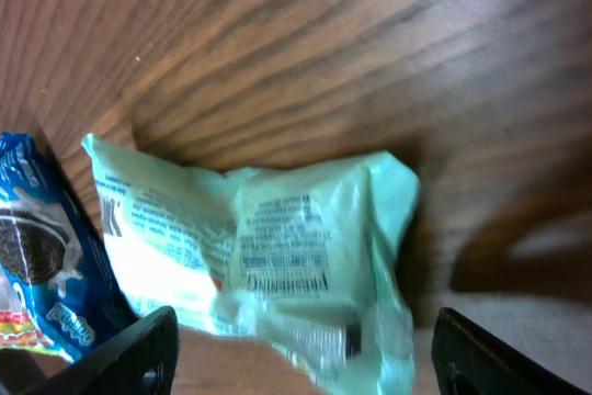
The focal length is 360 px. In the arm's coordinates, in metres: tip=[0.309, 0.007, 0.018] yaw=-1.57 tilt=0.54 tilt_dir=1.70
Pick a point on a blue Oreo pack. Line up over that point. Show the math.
Blue Oreo pack: pixel (52, 257)
Going straight down, the gripper lands at: (303, 326)
Offset right in the image: about -0.168 m
Offset up in the image: about -0.048 m, after correcting for the viewing angle (in raw pixels, the point is above the landing spot)
Image right, in the arm's axes = (cos(yaw), sin(yaw)) = (cos(-1.57), sin(-1.57)) = (0.001, -1.000)
Image up, in the arm's axes = (-sin(yaw), cos(yaw)) = (1.000, 0.001)
Move = offset right * image right + offset up * image up = -0.168 * (0.001, -1.000) + (-0.048) * (1.000, 0.001) = (-0.048, 0.168) m
New position = tip + move = (0.309, 0.007) + (-0.048, 0.168) = (0.261, 0.175) m
Distance to move = sqrt((-0.048)^2 + 0.168^2) = 0.175 m
Lined up before the move (within 0.02 m)? 0.175 >= 0.02, so no
